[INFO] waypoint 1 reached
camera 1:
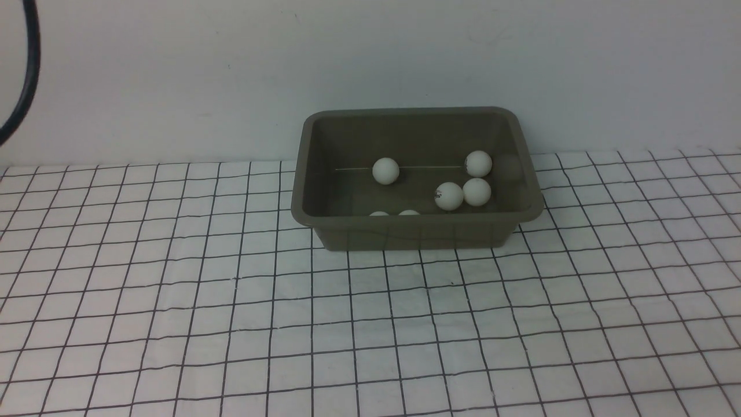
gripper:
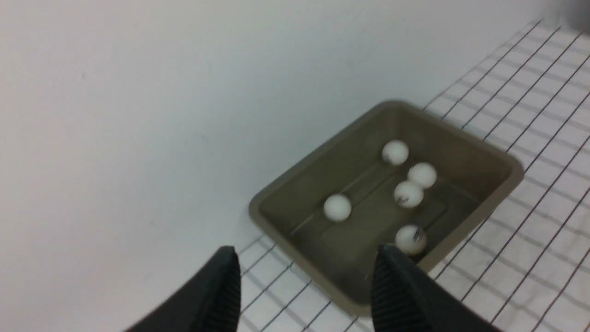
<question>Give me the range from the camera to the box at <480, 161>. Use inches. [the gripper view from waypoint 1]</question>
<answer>22.5 inches.</answer>
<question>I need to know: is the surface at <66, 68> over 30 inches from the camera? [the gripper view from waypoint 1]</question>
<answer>Nope.</answer>
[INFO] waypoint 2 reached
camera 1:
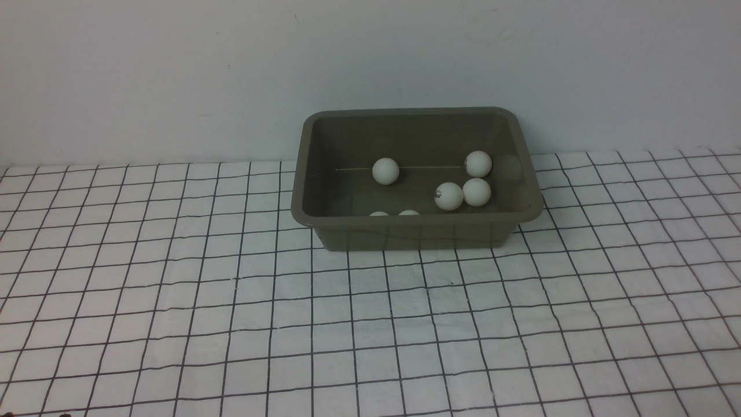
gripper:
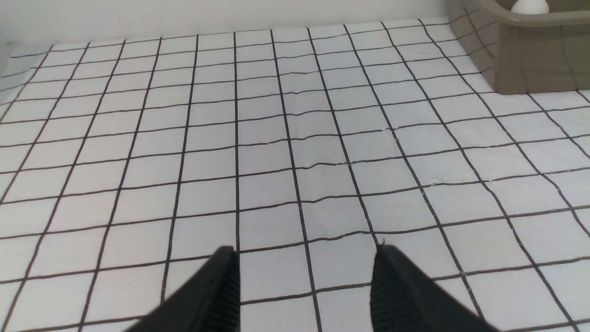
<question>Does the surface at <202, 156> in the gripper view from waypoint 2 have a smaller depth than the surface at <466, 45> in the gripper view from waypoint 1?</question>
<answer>Yep.</answer>
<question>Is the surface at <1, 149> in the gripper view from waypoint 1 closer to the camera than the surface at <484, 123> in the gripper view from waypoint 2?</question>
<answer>Yep.</answer>
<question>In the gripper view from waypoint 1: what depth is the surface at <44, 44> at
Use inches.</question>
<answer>11.7 inches.</answer>
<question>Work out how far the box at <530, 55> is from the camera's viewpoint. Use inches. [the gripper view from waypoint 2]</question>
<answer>14.4 inches.</answer>
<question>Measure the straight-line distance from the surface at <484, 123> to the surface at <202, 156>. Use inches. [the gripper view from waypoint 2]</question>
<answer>10.2 inches.</answer>
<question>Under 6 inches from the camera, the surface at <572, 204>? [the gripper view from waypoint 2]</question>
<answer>Nope.</answer>
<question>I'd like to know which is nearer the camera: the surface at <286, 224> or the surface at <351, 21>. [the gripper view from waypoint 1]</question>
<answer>The surface at <351, 21>.</answer>
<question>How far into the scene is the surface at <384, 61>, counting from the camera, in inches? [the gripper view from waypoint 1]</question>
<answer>23.3 inches.</answer>
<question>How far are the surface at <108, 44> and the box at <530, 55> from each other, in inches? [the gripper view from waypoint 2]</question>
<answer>19.0 inches.</answer>
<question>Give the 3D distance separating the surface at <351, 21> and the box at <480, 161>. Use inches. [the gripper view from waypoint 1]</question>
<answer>10.2 inches.</answer>
